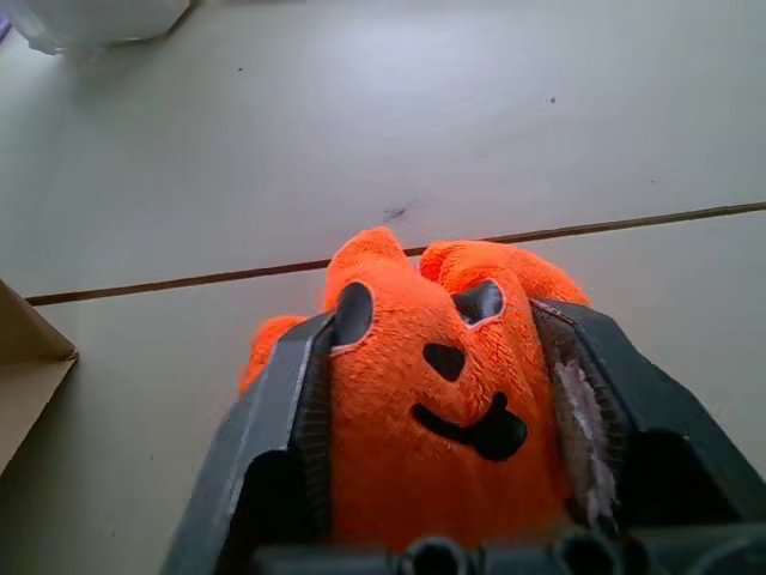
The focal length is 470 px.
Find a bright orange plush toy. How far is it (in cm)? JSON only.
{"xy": [445, 449], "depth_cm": 7.9}
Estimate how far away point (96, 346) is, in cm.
13.1
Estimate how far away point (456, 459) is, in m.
0.078
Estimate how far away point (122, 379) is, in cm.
12.4
